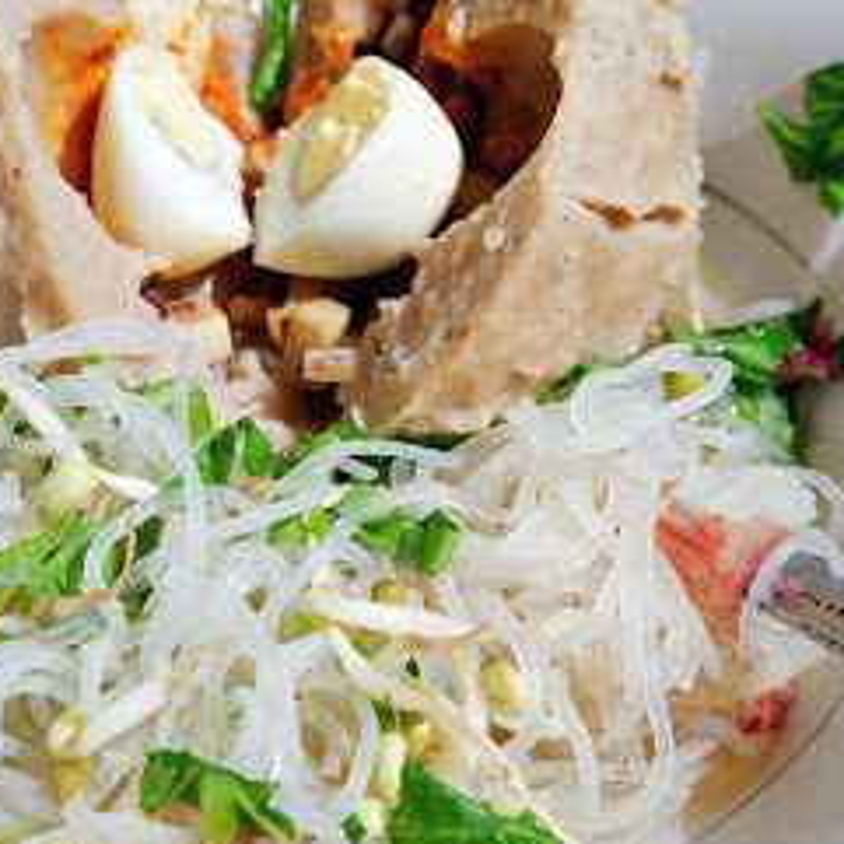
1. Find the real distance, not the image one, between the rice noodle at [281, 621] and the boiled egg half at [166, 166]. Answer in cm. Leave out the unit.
6.4
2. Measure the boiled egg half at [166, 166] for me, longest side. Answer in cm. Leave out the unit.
3.1
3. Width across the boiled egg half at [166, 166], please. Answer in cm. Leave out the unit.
2.0
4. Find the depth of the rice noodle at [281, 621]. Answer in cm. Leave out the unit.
26.1
